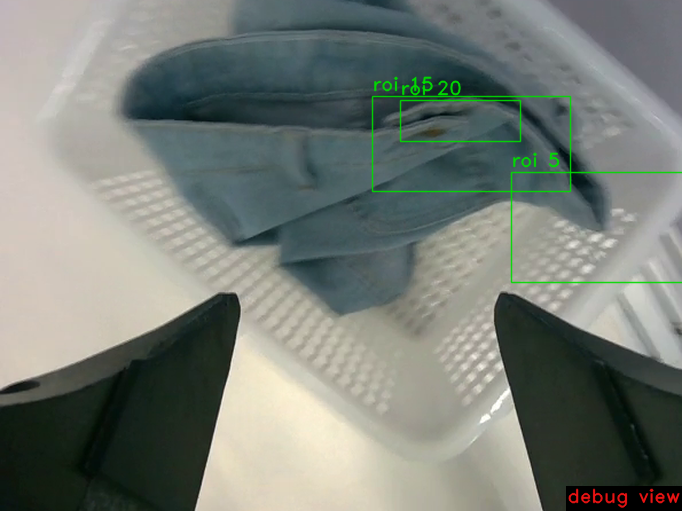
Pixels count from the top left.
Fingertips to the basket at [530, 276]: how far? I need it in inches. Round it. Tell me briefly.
That's about 8in.

